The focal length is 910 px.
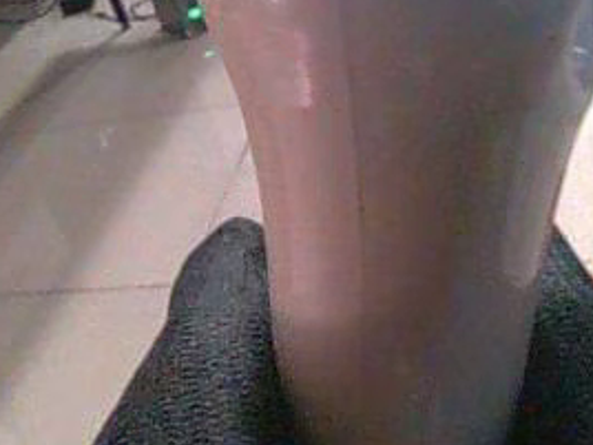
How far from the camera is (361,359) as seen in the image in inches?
2.41

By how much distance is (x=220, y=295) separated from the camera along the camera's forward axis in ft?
0.23

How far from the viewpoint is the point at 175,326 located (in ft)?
0.23

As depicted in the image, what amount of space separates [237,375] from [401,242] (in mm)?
16

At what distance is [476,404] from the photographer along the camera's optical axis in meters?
0.06

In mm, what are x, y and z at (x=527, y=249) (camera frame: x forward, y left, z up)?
(60, -15, -2)

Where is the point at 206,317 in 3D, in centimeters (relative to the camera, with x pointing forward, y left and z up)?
(6.8, 0.7, -0.7)

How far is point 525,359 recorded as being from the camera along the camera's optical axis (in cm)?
6.6

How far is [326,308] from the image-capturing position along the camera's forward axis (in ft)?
0.20

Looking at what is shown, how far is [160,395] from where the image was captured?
0.06 meters

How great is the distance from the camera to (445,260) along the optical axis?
57 mm

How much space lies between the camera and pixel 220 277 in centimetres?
7.2

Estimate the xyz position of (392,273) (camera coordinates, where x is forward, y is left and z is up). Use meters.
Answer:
(0.057, -0.006, -0.003)
